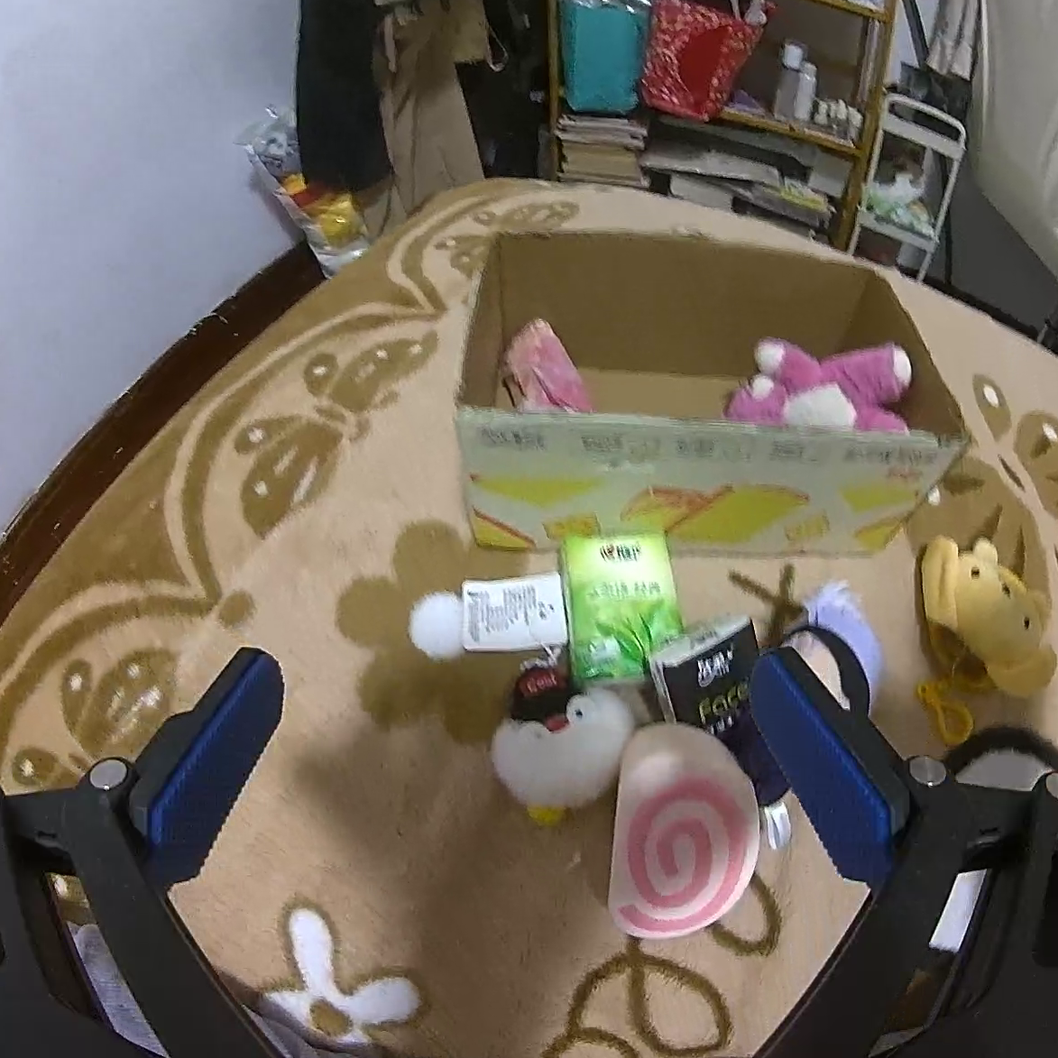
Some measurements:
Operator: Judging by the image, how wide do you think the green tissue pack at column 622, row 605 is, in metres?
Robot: Best guess: 0.052 metres.
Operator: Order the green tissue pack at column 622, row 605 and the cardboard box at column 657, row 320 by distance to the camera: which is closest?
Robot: I'd say the green tissue pack.
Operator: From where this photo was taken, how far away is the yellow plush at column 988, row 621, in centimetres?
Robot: Close to 21.8 centimetres.
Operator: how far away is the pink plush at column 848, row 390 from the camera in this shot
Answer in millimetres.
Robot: It's roughly 259 millimetres from the lens.
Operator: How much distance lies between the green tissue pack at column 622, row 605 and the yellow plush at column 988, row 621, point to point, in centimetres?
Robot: They're about 21.4 centimetres apart.
